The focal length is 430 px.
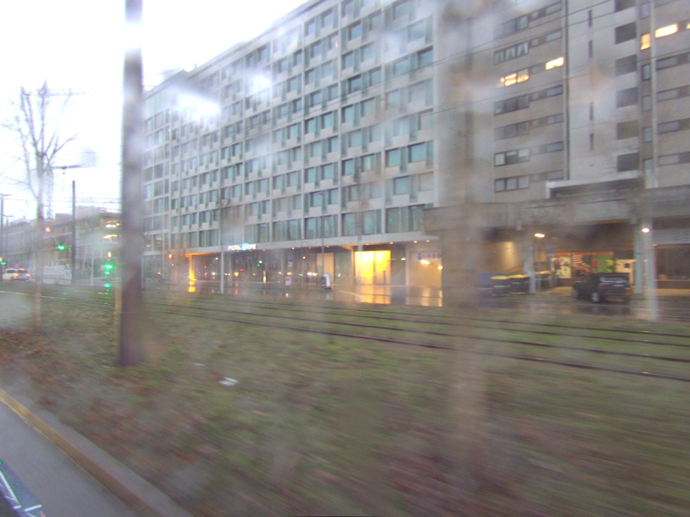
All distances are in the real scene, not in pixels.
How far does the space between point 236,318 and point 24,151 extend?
6291mm

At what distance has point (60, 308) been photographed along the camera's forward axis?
15.6m

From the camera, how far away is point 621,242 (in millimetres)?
34380

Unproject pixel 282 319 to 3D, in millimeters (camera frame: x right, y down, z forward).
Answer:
(-1773, 1670, 12231)

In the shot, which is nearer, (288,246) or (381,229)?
(381,229)

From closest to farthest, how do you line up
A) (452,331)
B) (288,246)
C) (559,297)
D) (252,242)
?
(452,331)
(559,297)
(288,246)
(252,242)

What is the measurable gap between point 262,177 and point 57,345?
160ft

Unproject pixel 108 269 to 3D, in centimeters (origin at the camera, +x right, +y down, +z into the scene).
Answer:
(-3966, 170, 7177)

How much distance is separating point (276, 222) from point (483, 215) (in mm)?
27830

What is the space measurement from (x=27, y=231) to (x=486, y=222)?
5143 centimetres

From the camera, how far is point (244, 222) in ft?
188

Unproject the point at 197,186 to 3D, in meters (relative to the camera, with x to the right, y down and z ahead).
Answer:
(-22.37, -10.66, 64.88)

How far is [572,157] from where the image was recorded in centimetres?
3992

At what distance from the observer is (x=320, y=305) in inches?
676

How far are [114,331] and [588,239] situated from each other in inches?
1438

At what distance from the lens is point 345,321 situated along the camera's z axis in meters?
11.4

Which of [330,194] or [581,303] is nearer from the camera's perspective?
[581,303]

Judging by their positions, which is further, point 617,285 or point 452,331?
point 617,285

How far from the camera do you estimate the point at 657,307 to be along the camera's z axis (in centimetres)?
1128

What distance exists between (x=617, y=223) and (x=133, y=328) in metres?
36.4

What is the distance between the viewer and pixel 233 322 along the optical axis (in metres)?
11.3

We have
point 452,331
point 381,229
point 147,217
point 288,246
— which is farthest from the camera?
point 288,246

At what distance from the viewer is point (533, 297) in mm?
28319
